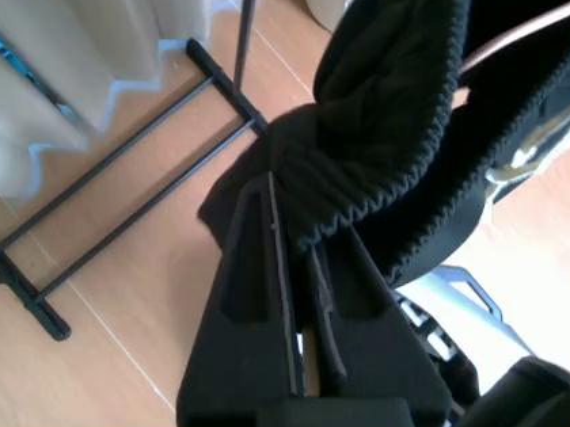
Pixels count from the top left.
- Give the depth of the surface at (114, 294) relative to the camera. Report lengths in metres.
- 1.158 metres
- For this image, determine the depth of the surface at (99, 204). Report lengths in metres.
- 1.183 metres
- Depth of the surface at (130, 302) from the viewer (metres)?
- 1.158 metres
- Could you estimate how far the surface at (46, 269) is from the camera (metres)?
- 1.144 metres
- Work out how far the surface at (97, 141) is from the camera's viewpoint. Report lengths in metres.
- 1.205 metres
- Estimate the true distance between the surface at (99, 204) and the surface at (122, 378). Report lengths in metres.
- 0.467 metres
